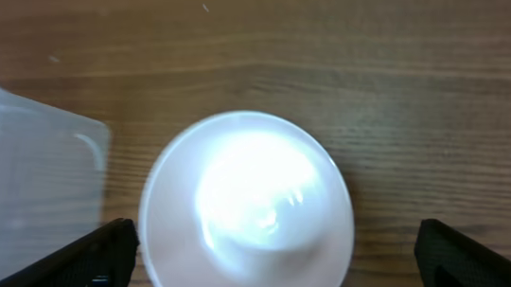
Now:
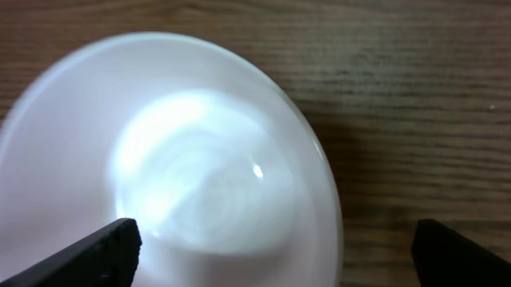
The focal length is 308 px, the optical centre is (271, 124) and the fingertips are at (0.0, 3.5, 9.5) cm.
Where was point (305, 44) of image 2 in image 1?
[327, 112]
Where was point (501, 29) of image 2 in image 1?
[448, 105]
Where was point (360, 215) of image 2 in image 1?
[365, 223]
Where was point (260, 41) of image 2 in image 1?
[299, 110]
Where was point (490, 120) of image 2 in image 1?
[445, 161]
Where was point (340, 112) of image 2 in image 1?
[350, 155]
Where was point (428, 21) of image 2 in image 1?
[403, 99]
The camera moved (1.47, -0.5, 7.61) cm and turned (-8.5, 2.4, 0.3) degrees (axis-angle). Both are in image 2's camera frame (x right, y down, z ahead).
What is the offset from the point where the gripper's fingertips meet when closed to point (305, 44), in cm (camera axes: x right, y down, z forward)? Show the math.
Same point in image 1: (327, 112)
Lens distortion: small
Corrected for the turn = (327, 112) rotated by (8.5, -2.4, -0.3) degrees = (314, 66)
Shift in y = 66 - 44 = 22 px
Pixels from centre = 66 - 124 = -58 px
Depth = (focal length * move down - pixels from centre * move ahead) / shift = (308 * (-0.5) - (-58) * 7.61) / 22 = (-154 - (-441.38)) / 22 = 287.38 / 22 = 13.1 cm
Right of the camera = (x - centre x) * depth / focal length = (305 - 271) * 13.1 / 308 = 1.4 cm
Down from the camera = (y - centre y) * depth / focal length = (44 - 124) * 13.1 / 308 = -3.4 cm
Offset = (right, down, depth) - fingertips = (1.4, -3.4, 13.1) - (0.0, 3.5, 9.5) = (1.4, -6.9, 3.6) cm
Would the fingertips close on that exact spot? no
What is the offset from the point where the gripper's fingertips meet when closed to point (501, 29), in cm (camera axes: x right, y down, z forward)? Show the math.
Same point in image 1: (448, 105)
Lens distortion: small
Corrected for the turn = (448, 105) rotated by (8.5, -2.4, -0.3) degrees = (434, 58)
Shift in x = 434 - 501 = -67 px
Pixels from centre = 434 - 271 = 163 px
Depth = (focal length * move right - pixels from centre * move ahead) / shift = (308 * 1.47 - 163 * 7.61) / (-67) = (452.76 - 1240.43) / (-67) = -787.67 / (-67) = 11.8 cm
Right of the camera = (x - centre x) * depth / focal length = (501 - 271) * 11.8 / 308 = 8.8 cm
Down from the camera = (y - centre y) * depth / focal length = (29 - 124) * 11.8 / 308 = -3.6 cm
Offset = (right, down, depth) - fingertips = (8.8, -3.6, 11.8) - (0.0, 3.5, 9.5) = (8.8, -7.1, 2.3) cm
Would the fingertips close on that exact spot? no
